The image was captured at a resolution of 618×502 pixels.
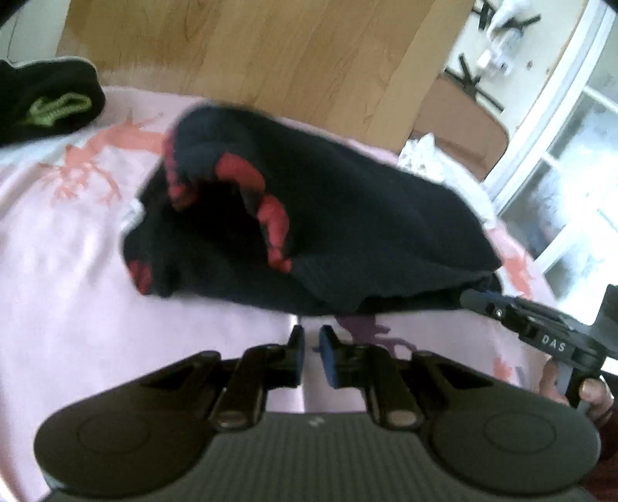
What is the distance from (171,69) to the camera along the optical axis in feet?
1.186

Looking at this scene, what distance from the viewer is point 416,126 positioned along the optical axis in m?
0.545

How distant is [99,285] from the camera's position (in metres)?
0.132

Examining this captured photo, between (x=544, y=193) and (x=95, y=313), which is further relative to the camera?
(x=544, y=193)

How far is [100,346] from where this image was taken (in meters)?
0.112

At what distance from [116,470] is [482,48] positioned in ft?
2.489

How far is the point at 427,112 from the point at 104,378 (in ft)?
2.170

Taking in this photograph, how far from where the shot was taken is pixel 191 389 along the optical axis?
0.068 meters

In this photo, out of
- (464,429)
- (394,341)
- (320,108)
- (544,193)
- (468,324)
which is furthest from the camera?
(544,193)

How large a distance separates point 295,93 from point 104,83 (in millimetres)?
359

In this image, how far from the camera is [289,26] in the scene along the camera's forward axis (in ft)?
1.180

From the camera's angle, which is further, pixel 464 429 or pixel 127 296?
pixel 127 296

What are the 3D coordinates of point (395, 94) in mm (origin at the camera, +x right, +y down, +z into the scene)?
(158, -336, 486)

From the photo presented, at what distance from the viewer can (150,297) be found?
0.145 m

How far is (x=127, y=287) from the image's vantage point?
14.2cm

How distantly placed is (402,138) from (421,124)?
0.182ft

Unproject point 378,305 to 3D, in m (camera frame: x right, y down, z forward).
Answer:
(0.048, 0.032, 0.216)

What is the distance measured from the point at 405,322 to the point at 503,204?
2.355ft

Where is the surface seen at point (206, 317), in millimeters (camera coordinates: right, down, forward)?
(-62, 30, 155)

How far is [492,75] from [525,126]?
22.1 centimetres

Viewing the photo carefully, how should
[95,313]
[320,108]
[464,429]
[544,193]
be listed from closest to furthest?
[464,429] < [95,313] < [320,108] < [544,193]

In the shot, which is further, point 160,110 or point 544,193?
point 544,193

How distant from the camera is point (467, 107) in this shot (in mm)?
527
